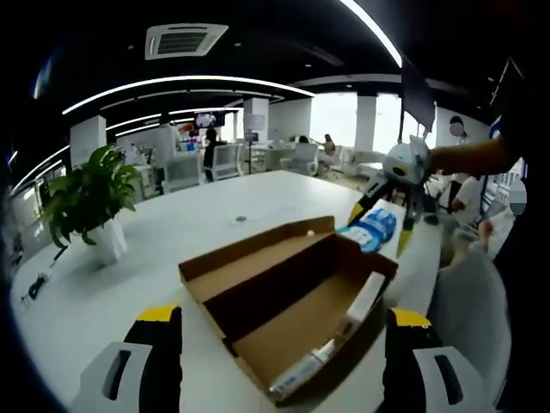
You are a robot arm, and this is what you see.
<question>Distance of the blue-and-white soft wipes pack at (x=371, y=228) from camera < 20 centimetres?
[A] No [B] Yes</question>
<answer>[A] No</answer>
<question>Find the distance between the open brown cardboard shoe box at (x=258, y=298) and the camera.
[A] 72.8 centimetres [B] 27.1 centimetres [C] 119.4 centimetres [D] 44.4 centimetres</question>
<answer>[B] 27.1 centimetres</answer>
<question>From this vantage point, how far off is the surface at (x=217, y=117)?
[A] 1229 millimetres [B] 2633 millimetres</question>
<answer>[B] 2633 millimetres</answer>
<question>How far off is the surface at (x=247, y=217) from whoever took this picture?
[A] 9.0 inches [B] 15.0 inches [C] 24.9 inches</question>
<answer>[C] 24.9 inches</answer>
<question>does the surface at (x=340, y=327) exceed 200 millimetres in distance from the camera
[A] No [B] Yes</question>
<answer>[B] Yes</answer>
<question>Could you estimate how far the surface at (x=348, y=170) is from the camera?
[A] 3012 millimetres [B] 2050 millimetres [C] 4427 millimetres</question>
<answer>[C] 4427 millimetres</answer>
